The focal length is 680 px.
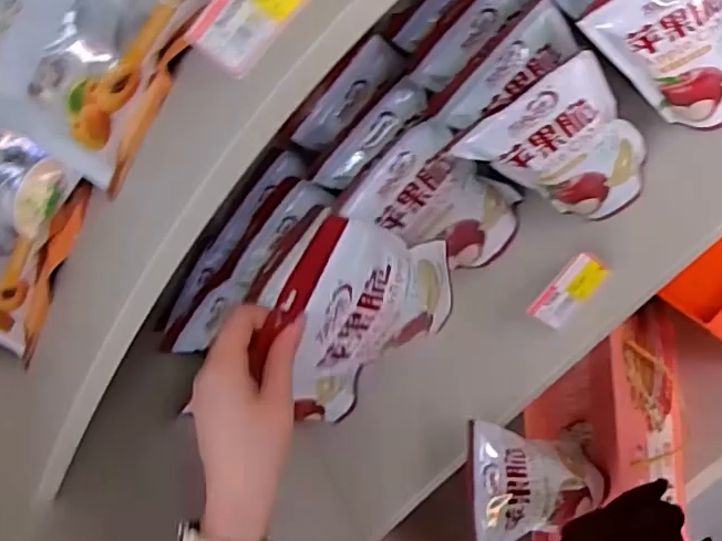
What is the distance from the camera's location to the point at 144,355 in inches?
27.08

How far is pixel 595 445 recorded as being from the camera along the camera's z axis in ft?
2.169

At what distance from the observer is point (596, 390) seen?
2.224 feet

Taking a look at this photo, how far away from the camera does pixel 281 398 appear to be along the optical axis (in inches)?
14.79

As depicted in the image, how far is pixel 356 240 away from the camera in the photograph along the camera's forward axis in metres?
0.406

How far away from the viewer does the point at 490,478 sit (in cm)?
57.2

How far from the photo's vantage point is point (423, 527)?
680 mm

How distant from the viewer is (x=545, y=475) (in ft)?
1.951
